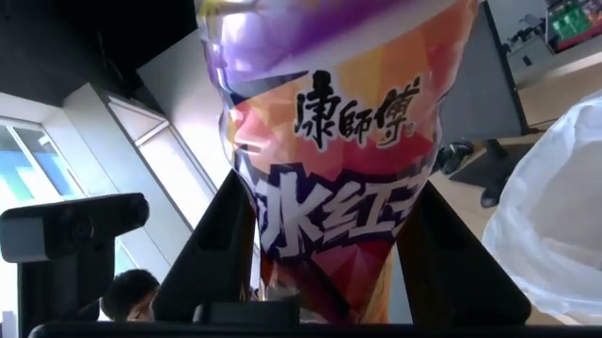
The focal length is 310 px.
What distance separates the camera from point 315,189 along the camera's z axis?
71 millimetres

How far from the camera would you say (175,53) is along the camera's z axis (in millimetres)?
3423

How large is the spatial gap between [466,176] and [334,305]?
3.079 feet

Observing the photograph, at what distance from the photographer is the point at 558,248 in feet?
1.377

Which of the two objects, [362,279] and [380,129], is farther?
[362,279]

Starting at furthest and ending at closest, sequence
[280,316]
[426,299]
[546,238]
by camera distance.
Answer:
[546,238]
[426,299]
[280,316]

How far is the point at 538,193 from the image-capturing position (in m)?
0.441

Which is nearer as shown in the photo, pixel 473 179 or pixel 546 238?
pixel 546 238

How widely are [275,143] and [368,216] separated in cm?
3.0

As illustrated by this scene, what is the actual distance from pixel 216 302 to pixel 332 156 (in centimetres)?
3.8

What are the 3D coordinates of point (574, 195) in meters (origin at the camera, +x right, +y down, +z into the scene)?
(0.395, 0.041, 0.443)

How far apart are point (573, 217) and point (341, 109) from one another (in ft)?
1.793

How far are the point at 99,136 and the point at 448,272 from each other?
8.923 feet

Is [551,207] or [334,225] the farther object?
[551,207]

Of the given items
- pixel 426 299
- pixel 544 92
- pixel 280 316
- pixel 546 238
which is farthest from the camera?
pixel 544 92

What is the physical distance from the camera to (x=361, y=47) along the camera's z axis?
5.6 centimetres

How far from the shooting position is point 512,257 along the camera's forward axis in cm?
37.1

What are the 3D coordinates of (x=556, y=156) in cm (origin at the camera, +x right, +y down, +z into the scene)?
(37.3, -1.7, 44.7)

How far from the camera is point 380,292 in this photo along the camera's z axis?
9.5 centimetres

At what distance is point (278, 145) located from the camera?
0.067 m

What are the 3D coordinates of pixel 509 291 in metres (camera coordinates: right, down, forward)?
(0.047, 0.028, 0.069)

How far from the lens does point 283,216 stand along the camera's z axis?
7.5 cm

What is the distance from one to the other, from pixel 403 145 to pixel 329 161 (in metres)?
0.017
